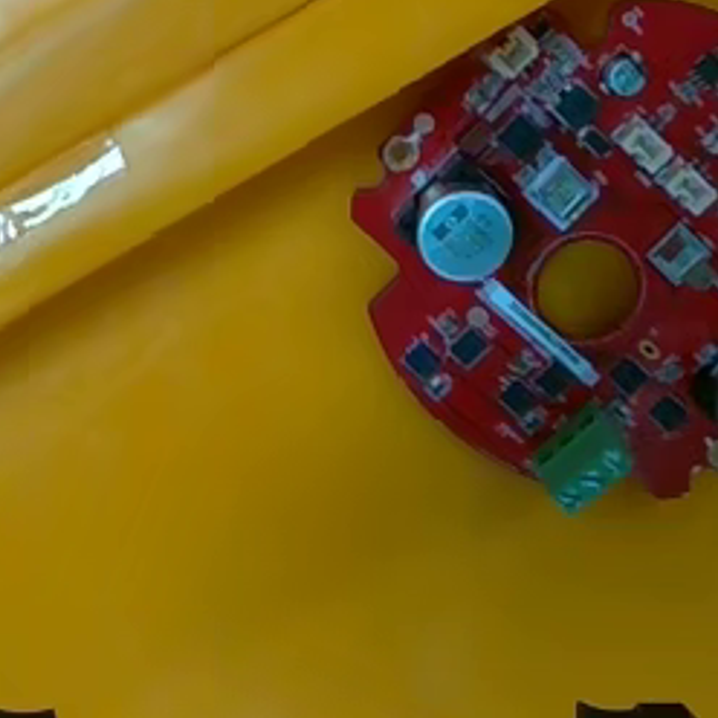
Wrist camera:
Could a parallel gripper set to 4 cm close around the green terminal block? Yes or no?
Yes.
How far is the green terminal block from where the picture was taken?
Roughly 20.1 cm.
